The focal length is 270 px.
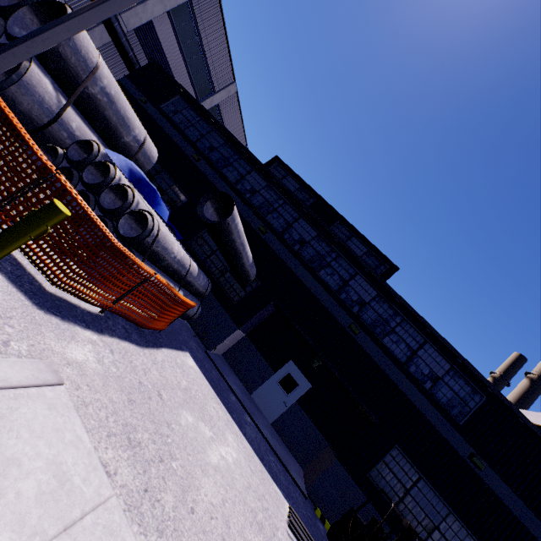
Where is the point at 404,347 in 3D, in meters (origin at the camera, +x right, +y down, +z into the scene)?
(5.49, 3.14, 11.09)

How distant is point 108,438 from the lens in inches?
128

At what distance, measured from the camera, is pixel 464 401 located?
10.3 meters

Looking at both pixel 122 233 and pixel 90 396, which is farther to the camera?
pixel 122 233

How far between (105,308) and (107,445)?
2771 mm

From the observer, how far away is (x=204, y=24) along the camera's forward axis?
2103cm

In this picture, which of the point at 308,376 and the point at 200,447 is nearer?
the point at 200,447

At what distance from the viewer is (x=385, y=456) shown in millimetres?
9727

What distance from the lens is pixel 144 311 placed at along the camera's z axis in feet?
20.2

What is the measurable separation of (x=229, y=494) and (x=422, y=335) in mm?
9454

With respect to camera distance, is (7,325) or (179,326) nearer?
(7,325)

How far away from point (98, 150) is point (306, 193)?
12.1 meters

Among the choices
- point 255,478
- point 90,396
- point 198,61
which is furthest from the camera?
point 198,61

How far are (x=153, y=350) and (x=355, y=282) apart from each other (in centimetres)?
886

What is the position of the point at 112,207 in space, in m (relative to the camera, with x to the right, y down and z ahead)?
(-4.57, -1.83, 7.84)

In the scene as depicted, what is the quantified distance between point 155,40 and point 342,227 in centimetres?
1944

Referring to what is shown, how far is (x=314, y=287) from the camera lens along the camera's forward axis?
12039 millimetres

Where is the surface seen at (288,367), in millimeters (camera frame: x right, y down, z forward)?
(865, 4604, 12867)

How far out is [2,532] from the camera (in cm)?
172

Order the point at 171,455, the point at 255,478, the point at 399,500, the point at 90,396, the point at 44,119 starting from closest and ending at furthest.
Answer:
the point at 90,396 < the point at 171,455 < the point at 255,478 < the point at 44,119 < the point at 399,500

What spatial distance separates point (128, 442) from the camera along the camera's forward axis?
11.5 feet

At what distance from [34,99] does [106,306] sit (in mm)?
6910

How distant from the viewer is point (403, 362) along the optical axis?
10891 mm
